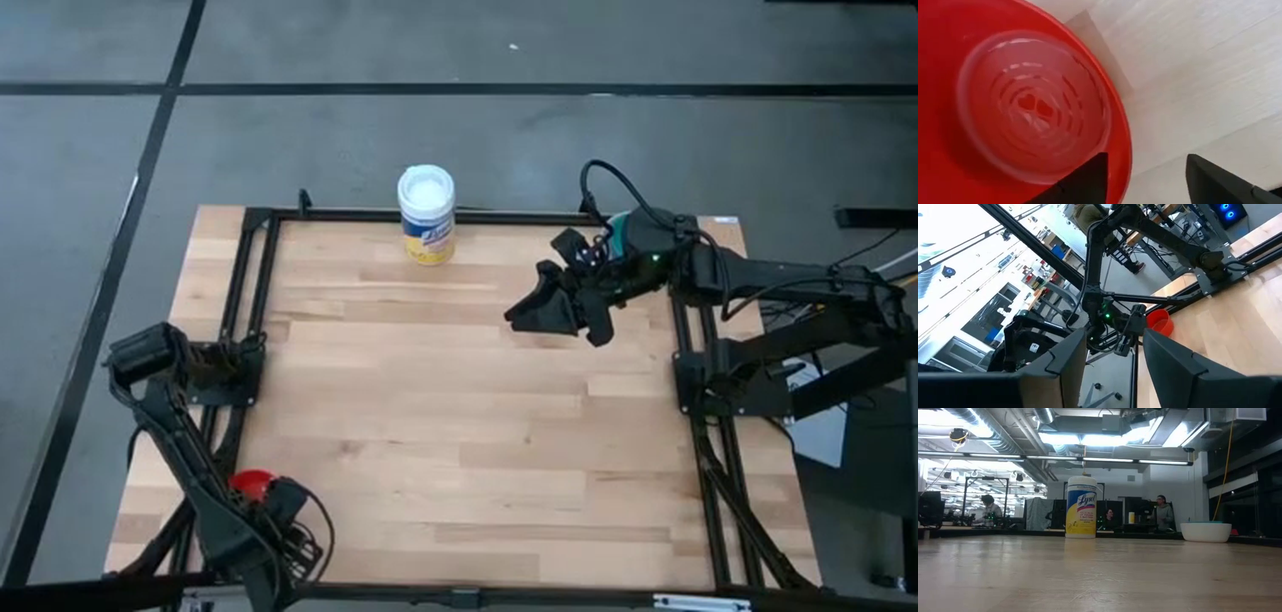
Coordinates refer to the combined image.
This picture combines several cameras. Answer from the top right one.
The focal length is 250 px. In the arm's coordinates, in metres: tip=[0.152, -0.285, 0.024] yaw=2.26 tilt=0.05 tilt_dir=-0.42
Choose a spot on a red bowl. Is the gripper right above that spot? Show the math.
Red bowl: pixel (932, 88)
Spot straight below the gripper: (1144, 129)
Gap right in the picture ≈ -0.107 m
Gap up in the picture ≈ 0.029 m
Picture right, in the arm's axes = (cos(yaw), sin(yaw)) = (cos(2.26), sin(2.26)) = (-0.636, 0.772)
Picture up, in the arm's axes = (-sin(yaw), cos(yaw)) = (-0.772, -0.636)
Move = gap right · picture right + gap up · picture up = -0.107 · (-0.636, 0.772) + 0.029 · (-0.772, -0.636) = (0.046, -0.101) m
New position = tip + move = (0.152, -0.285) + (0.046, -0.101) = (0.198, -0.386) m
Distance to move = √(0.046² + (-0.101)²) = 0.111 m
Lined up (within 0.02 m)? 0.111 ≥ 0.02, so no
